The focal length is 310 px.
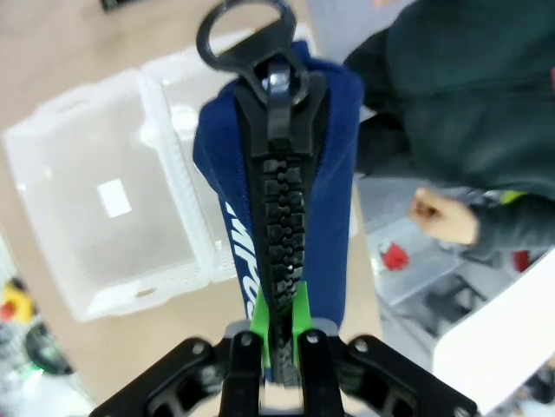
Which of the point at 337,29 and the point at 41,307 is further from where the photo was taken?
the point at 337,29

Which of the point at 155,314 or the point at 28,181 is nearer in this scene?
the point at 28,181

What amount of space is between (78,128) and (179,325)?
34.8 cm

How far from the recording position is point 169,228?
1.455 feet

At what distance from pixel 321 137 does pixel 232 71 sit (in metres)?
0.038

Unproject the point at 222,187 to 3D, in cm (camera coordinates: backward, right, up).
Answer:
(-10.9, -2.0, 0.9)

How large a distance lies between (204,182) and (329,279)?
0.331 m

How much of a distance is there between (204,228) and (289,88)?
0.366 meters

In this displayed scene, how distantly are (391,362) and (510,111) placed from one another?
353mm

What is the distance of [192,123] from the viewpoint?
1.364 feet

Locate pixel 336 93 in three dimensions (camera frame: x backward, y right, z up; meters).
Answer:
(-0.104, 0.021, 0.042)

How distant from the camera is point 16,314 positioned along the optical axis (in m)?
0.479

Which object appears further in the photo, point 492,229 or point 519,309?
point 519,309

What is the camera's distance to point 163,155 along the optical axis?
350mm

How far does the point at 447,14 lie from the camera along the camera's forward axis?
0.970 feet

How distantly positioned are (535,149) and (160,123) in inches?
17.99

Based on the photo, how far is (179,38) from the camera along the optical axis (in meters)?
0.383

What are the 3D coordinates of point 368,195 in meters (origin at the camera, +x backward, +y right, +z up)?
(-1.493, 0.441, 0.089)

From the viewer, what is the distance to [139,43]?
1.220 feet

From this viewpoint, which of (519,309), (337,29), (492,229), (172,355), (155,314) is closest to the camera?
(172,355)

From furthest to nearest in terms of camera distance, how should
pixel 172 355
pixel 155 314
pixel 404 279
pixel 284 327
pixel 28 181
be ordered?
1. pixel 404 279
2. pixel 155 314
3. pixel 28 181
4. pixel 284 327
5. pixel 172 355

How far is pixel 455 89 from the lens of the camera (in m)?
0.351

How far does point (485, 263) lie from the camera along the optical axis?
139.3cm
